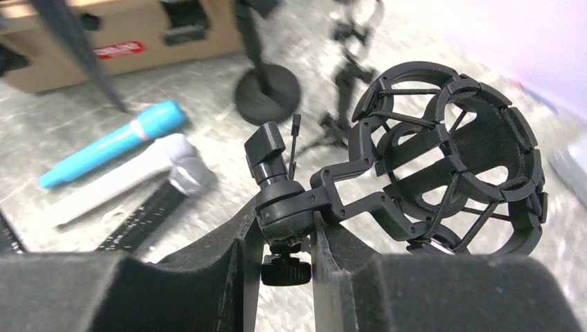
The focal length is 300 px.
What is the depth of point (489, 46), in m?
0.478
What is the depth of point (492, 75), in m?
0.485
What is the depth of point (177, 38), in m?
0.358
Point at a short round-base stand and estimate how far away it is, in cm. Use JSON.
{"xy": [264, 106], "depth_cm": 47.2}
